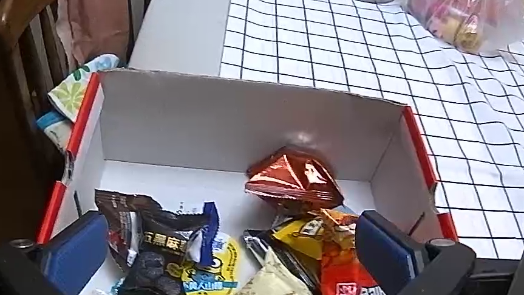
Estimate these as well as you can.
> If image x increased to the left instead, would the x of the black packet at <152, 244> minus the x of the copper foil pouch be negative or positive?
positive
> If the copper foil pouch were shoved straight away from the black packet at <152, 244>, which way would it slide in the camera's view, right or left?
right
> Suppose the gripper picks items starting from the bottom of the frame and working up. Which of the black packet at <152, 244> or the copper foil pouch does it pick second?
the copper foil pouch
